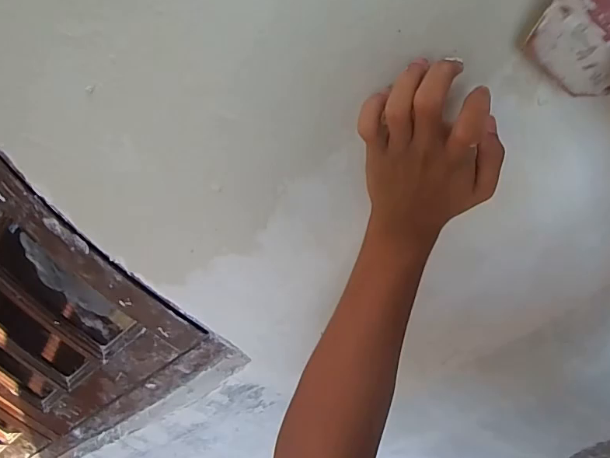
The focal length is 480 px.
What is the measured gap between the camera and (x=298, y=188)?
0.383 metres

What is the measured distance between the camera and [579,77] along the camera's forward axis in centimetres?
28.2

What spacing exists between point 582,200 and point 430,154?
18.9cm

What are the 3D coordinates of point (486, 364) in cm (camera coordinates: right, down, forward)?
(21.0, 17.1, 53.8)

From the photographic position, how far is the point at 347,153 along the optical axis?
358 millimetres

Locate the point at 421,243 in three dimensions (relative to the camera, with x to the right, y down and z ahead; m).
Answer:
(0.086, 0.011, 0.349)

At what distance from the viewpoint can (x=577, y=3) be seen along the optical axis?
0.779ft

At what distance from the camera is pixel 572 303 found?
0.477 metres

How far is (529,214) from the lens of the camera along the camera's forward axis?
0.395 m

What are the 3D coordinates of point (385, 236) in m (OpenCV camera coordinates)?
(0.058, 0.005, 0.344)

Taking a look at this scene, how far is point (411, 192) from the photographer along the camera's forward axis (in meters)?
0.329

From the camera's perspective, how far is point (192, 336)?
1.815 ft

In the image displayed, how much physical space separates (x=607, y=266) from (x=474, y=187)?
0.787 ft

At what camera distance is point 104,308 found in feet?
1.764

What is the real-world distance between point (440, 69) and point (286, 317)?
29.9 cm
